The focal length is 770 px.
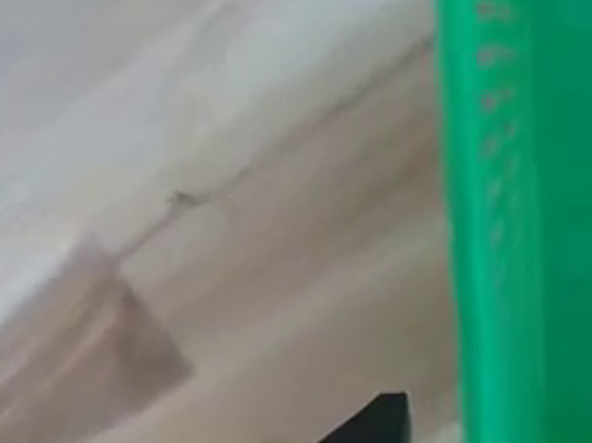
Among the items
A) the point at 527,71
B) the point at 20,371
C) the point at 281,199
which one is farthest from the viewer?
the point at 20,371

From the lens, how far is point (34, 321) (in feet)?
0.652

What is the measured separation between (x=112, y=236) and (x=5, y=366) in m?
0.047

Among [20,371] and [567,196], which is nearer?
[567,196]

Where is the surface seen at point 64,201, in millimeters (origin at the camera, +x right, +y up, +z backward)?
(-51, 4, -189)

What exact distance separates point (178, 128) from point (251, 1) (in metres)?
0.032

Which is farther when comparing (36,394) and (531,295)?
(36,394)

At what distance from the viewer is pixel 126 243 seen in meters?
0.188

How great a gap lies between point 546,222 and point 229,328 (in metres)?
0.078

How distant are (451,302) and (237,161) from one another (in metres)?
0.057

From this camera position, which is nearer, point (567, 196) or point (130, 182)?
point (567, 196)

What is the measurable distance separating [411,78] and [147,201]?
0.218ft

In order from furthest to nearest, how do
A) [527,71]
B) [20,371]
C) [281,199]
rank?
[20,371] > [281,199] > [527,71]

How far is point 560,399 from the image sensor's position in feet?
0.551

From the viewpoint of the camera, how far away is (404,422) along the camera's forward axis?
0.093 metres

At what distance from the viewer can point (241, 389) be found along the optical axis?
19.0 cm

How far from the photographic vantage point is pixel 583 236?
159 mm

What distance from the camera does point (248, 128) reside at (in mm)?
174

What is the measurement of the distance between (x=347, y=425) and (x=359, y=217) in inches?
3.36

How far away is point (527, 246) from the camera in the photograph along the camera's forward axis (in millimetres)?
161

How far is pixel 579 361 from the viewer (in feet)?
0.542

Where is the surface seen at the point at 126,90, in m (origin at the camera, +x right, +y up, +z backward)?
(-0.035, 0.028, -0.179)

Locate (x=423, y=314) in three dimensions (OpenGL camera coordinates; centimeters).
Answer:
(3.0, -2.2, -17.4)
